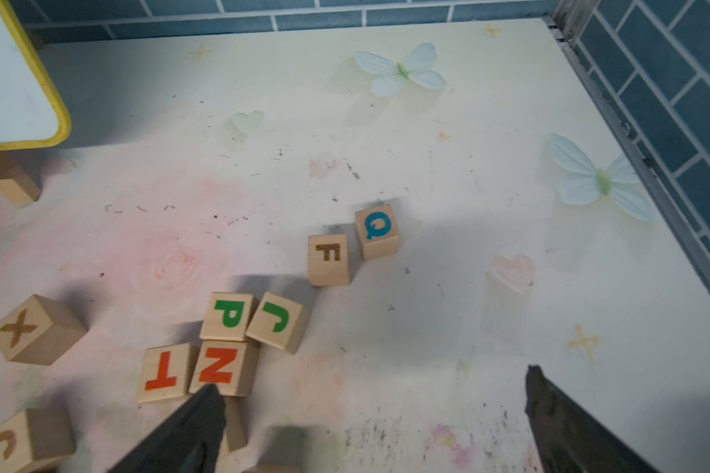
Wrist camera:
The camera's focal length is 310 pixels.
**If I push the light-wood letter block near column 168, row 363 from its left side, will it move toward the centre or away from the centre of the photo?**
toward the centre

**Treating the image as a 2D array with row 0 at the bottom, is the light-wood letter block near column 168, row 363 in a lower-numbered row than the small light-wood letter cube near column 327, row 247?**
yes

**Is it accurate to tell a viewer of this photo that the light-wood letter block near column 168, row 363 sits on the left side of the small light-wood letter cube near column 327, row 247?**
yes

**Picture a shutter sliding up over the image from the bottom. Which gets covered first: the light-wood letter block near column 168, row 363 or the small light-wood letter cube near column 327, row 247?**
the light-wood letter block

